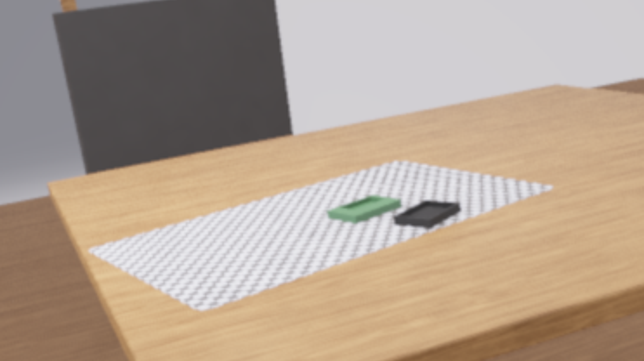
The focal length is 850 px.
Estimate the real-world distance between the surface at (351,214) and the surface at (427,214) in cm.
10.3 centimetres

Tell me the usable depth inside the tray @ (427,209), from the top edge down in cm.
0.8 centimetres

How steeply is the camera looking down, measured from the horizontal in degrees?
14 deg

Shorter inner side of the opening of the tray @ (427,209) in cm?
4.8 centimetres

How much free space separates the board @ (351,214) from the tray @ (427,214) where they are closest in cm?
3.6 centimetres

